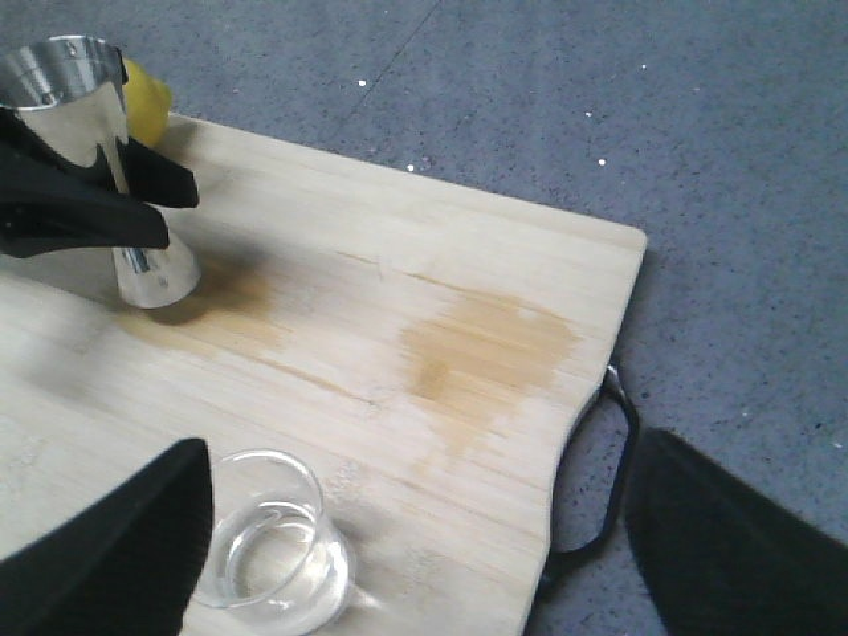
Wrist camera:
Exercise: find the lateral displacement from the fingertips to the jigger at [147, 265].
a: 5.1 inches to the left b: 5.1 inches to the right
a
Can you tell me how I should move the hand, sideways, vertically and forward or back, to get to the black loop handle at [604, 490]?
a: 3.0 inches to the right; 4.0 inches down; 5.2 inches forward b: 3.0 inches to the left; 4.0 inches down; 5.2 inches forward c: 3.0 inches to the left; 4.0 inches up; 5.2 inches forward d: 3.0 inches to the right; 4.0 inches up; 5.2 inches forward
a
